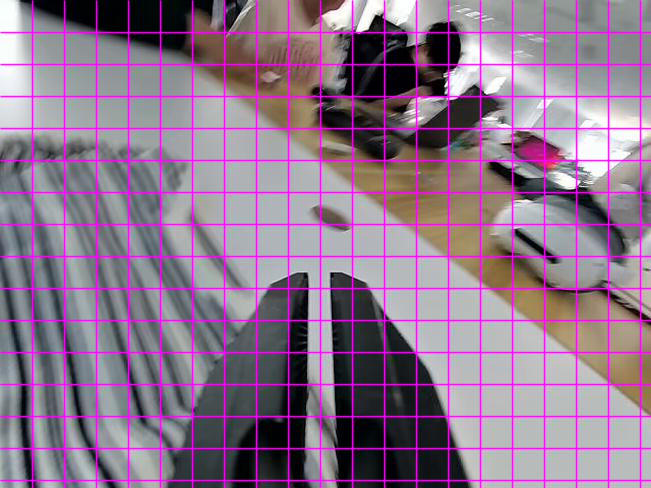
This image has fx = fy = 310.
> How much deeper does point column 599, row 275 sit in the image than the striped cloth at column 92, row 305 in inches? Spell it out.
Eleven inches.
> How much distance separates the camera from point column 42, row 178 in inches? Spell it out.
Nine inches.
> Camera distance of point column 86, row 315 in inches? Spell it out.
Seven inches.
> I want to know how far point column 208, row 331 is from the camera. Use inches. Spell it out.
Eight inches.
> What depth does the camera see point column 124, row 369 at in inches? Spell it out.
Six inches.
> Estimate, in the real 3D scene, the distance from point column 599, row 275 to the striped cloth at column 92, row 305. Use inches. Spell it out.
Twenty-four inches.
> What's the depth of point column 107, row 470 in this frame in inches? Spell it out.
Five inches.
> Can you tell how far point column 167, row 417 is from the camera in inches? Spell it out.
Six inches.
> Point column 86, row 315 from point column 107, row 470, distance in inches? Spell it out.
Three inches.
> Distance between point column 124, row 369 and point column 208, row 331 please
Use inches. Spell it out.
Two inches.
